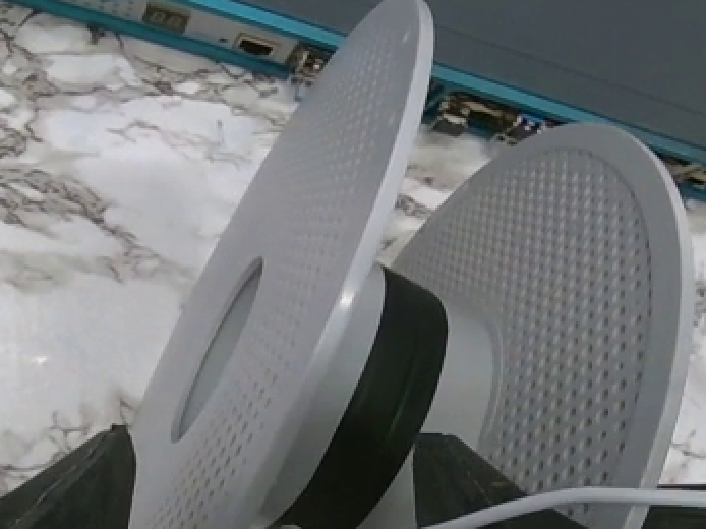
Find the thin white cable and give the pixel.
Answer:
(576, 497)

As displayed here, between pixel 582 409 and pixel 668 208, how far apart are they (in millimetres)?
42

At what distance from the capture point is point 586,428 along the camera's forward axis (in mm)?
156

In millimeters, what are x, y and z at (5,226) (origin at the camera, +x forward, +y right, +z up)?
(292, -129, 14)

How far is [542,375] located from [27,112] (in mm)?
224

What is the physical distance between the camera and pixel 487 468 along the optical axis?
0.122m

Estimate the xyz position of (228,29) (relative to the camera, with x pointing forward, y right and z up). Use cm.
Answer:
(30.9, -4.7, 8.8)

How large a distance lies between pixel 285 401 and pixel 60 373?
0.187m

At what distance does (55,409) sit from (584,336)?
20.2cm

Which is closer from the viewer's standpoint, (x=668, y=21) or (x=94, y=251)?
(x=94, y=251)

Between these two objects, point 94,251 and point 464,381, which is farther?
point 94,251

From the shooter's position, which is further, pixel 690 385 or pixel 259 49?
pixel 690 385

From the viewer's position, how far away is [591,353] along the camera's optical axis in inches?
6.40

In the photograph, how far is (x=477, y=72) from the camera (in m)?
0.331

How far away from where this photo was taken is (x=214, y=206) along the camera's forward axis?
32.4 cm

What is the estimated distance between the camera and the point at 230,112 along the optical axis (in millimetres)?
334

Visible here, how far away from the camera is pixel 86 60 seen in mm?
316

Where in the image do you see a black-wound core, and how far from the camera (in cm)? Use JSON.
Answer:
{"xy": [373, 391], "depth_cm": 17.8}

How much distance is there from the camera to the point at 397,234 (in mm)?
353
